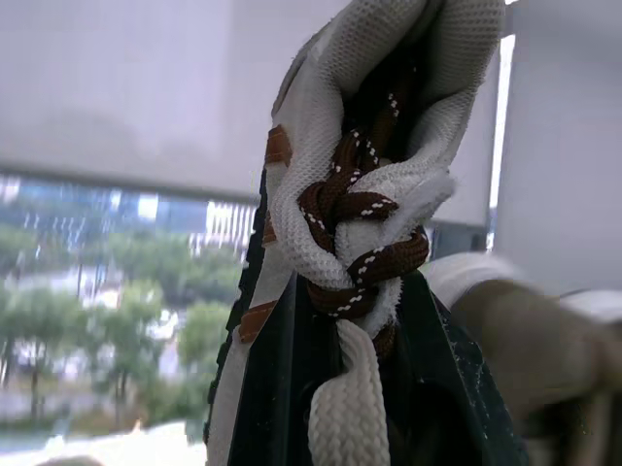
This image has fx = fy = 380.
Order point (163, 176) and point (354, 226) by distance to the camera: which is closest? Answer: point (354, 226)
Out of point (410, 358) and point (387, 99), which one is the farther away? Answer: point (387, 99)
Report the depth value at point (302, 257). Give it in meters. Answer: 0.066
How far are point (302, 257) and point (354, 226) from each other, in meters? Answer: 0.011
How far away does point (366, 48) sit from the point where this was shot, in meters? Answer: 0.074
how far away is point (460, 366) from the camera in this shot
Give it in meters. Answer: 0.061
